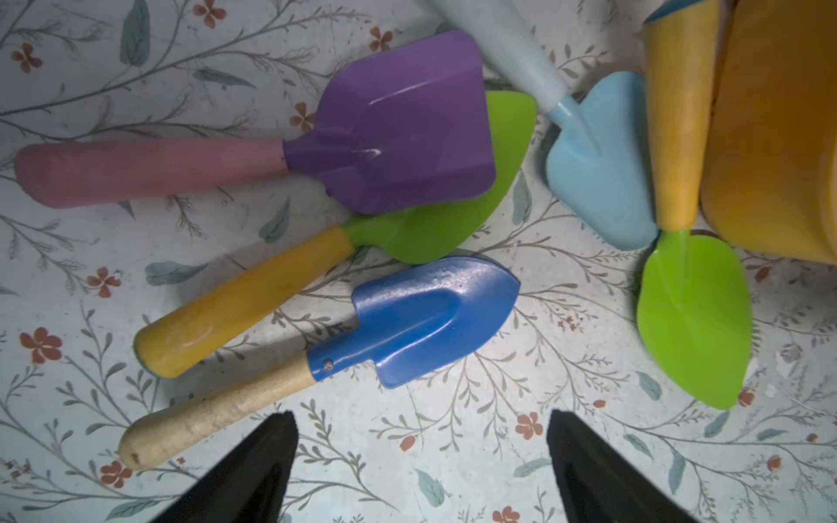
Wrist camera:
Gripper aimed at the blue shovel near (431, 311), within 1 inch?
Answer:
yes
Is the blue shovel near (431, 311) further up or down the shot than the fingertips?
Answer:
up
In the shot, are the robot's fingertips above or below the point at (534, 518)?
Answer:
above
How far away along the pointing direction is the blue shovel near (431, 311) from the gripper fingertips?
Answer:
about 2.8 inches
